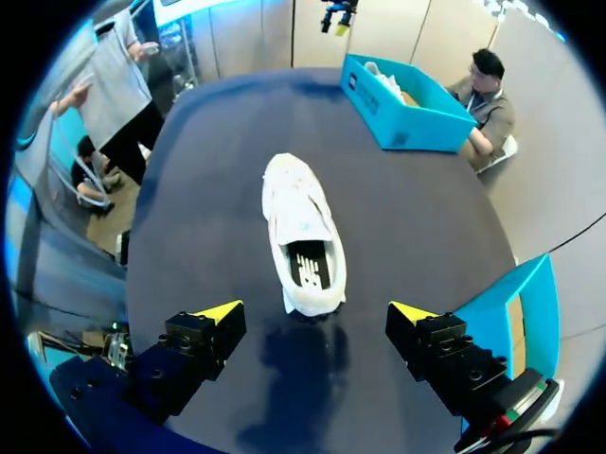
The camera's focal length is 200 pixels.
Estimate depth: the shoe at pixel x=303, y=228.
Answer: approximately 24.1 centimeters
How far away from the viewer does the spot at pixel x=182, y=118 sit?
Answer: approximately 47.8 centimeters
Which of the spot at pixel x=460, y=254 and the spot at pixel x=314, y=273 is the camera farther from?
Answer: the spot at pixel x=460, y=254
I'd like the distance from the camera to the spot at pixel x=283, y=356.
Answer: approximately 26.5 centimeters
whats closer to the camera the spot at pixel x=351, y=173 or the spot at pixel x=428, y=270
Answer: the spot at pixel x=428, y=270
